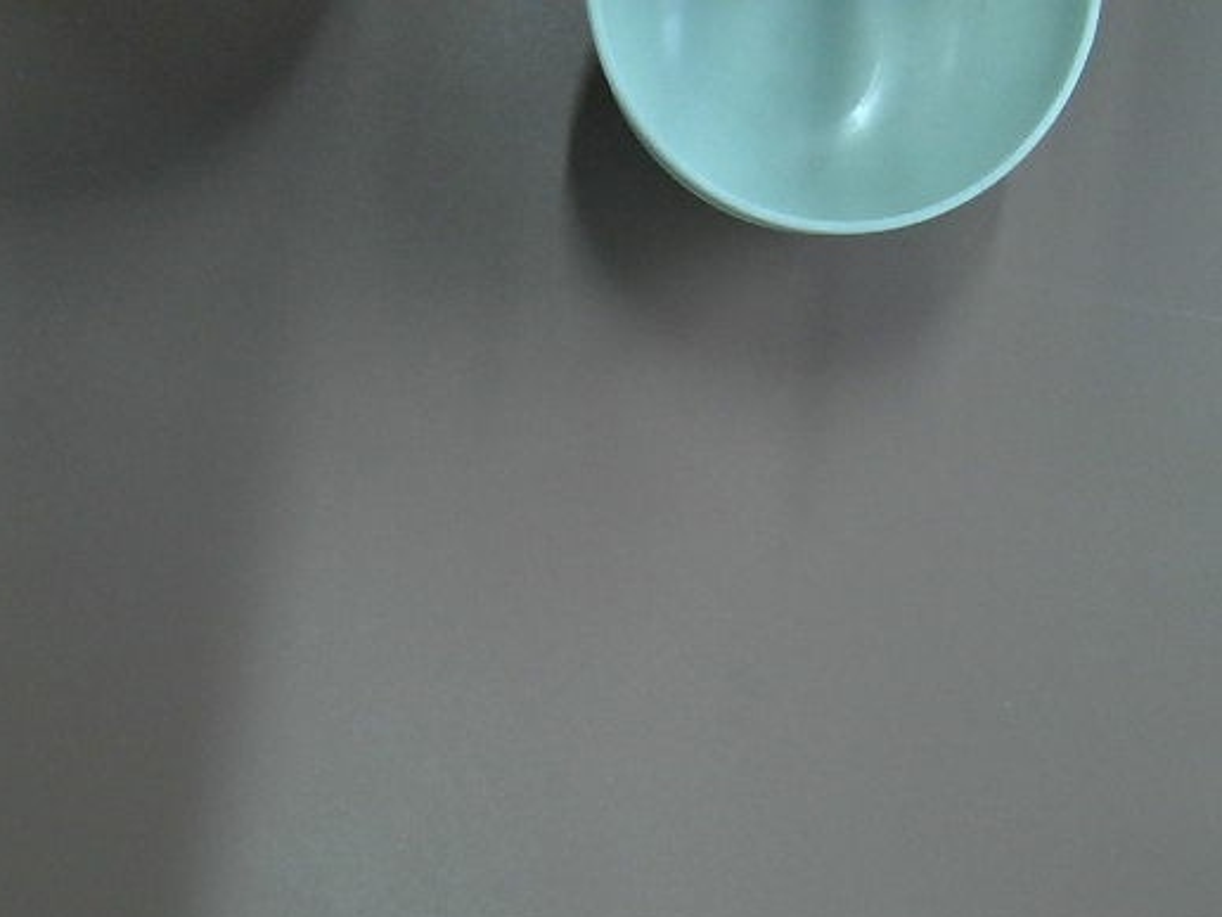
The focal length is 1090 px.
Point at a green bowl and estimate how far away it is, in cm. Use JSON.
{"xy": [813, 117], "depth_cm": 33.6}
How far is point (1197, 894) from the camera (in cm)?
37.2
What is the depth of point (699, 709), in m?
0.36
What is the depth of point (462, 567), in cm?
35.1
